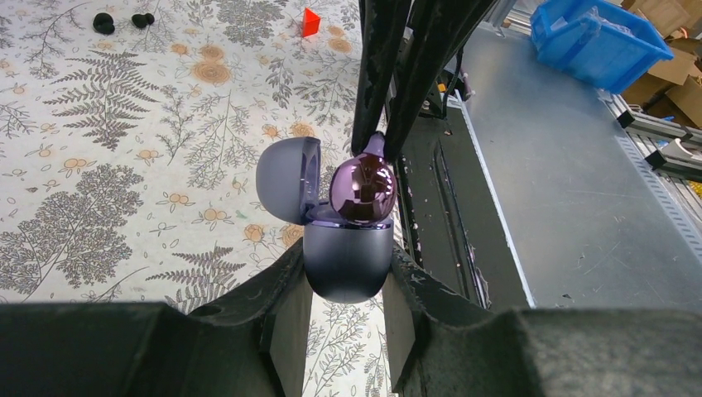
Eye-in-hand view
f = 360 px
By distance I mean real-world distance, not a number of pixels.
| point <358, 344> ↔ point <374, 184> distance | 10in |
| point <236, 149> ↔ point <2, 203> distance | 8in |
| point <604, 149> ↔ point <507, 298> distance | 17in |
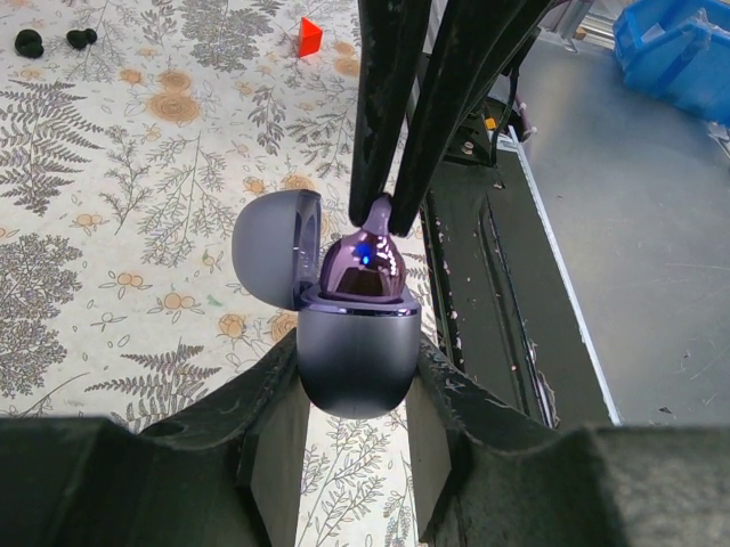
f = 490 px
| point <83, 280> ↔ point <419, 116> distance | 12in |
| point <684, 65> ↔ point <343, 413> distance | 33in |
| point <613, 400> ↔ point <132, 244> distance | 15in |
